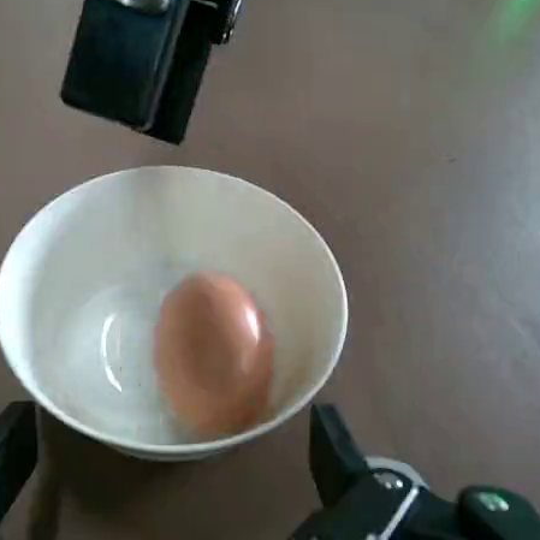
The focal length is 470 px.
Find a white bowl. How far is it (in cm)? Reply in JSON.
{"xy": [72, 312], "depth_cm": 17.5}
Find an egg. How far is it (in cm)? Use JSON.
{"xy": [212, 354], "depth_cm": 16.5}
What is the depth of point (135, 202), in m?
0.182
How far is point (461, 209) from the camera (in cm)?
26.5
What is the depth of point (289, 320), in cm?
17.1
